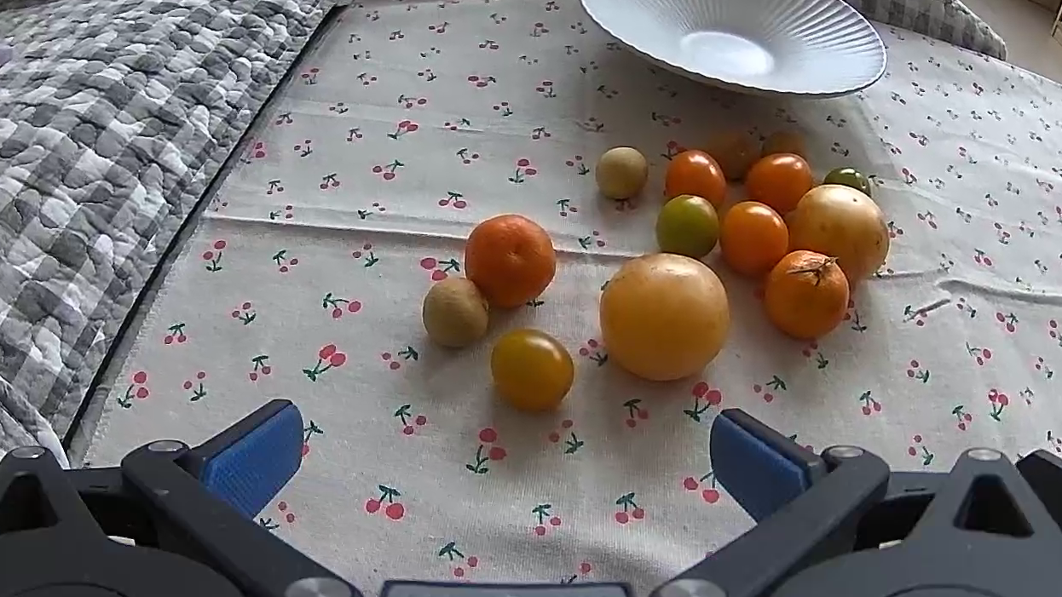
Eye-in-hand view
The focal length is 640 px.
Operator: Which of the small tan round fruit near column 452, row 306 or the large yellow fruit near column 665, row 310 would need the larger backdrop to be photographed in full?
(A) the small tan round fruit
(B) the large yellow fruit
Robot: B
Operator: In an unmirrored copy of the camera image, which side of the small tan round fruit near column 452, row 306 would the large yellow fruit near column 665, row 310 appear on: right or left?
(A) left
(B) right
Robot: B
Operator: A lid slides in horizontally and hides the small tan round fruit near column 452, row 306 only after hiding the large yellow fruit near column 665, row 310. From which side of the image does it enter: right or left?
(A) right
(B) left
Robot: A
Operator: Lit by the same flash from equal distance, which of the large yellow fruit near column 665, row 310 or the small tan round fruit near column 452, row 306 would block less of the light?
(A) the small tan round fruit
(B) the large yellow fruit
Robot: A
